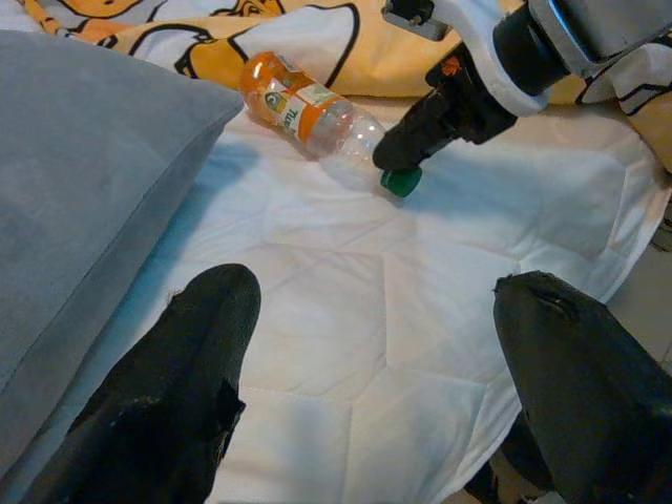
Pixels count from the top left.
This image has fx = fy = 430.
Prompt: For the log: distance between point (60,207) and the green cap @ (402,182) in m? Just the number.
Response: 0.216

Prompt: what depth is the green cap @ (402,182) at
Answer in m. Just the number.
Response: 0.320

Prompt: How far off is point (60,207) from whoever took this picture in m? Just the number.
Response: 0.201

Prompt: camera to point (466,93) distance pls
Answer in m. Just the number.
Response: 0.236

Prompt: Estimate the distance between the camera and point (113,234). Answer in m. Just the number.
Response: 0.220

Prompt: If I'm looking through this camera, how far away is point (258,98) in m? Just the number.
Response: 0.360

Prompt: How far away from the viewer does point (37,119) sit in m? Just the number.
Response: 0.217

Prompt: I need to know which is nearer the camera, point (370,87) or point (300,425).
Response: point (300,425)

